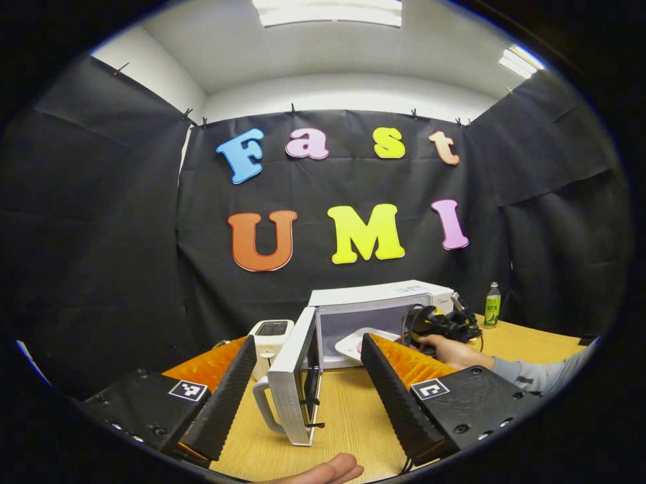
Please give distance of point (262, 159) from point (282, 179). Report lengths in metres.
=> about 0.171 metres
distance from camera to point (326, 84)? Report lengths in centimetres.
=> about 131.2 centimetres
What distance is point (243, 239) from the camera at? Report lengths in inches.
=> about 34.8 inches
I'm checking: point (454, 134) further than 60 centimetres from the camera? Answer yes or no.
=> yes
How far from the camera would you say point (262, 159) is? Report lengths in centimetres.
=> about 98.1 centimetres
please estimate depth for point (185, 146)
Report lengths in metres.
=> about 0.886 metres
